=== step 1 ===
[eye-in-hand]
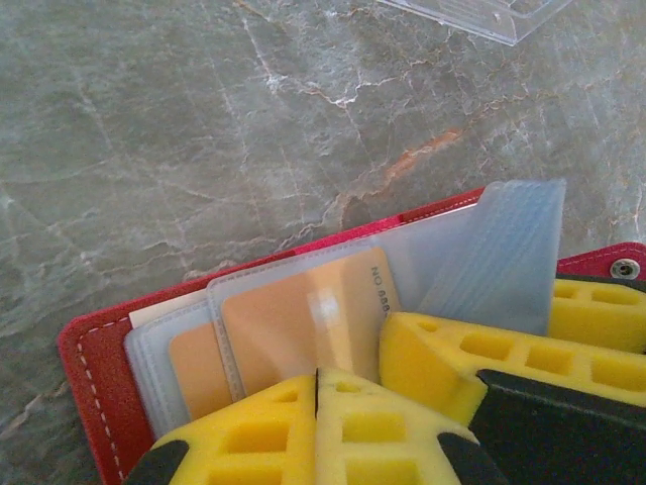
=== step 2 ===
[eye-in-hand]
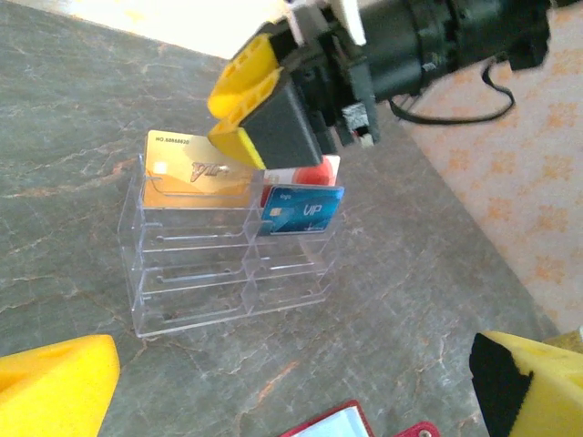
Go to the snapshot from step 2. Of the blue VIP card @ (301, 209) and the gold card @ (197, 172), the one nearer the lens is the gold card.
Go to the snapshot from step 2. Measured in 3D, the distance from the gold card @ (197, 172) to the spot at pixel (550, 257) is 68.0cm.
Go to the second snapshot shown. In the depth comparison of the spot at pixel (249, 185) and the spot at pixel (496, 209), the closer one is the spot at pixel (249, 185).
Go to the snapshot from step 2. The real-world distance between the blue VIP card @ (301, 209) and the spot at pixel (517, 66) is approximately 20.0cm.
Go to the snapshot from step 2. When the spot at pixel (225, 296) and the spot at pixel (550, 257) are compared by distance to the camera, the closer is the spot at pixel (225, 296).
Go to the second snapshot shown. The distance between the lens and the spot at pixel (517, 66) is 21.2cm.
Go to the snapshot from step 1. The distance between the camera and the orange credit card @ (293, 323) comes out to 9.9cm.
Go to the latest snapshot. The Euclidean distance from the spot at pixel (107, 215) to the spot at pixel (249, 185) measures 13.5cm.
